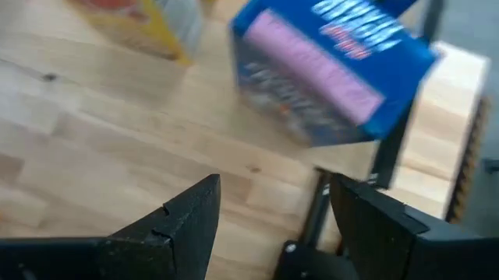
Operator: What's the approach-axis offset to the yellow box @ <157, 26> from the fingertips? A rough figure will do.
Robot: I'd say 7 centimetres.
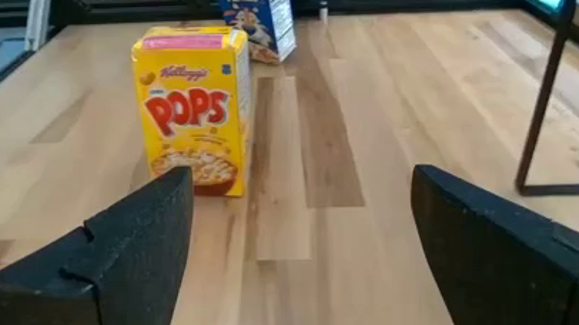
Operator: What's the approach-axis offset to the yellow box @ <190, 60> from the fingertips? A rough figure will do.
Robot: I'd say 21 centimetres.
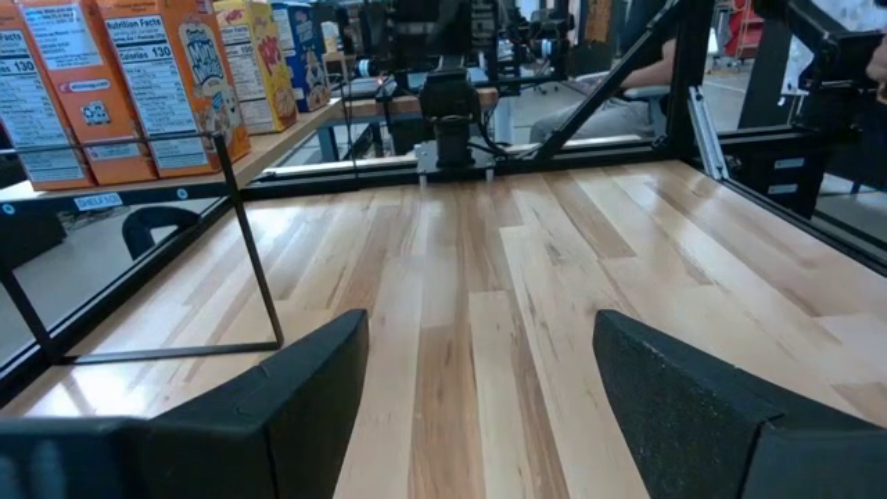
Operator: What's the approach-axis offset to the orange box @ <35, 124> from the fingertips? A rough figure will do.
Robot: I'd say 22 centimetres.
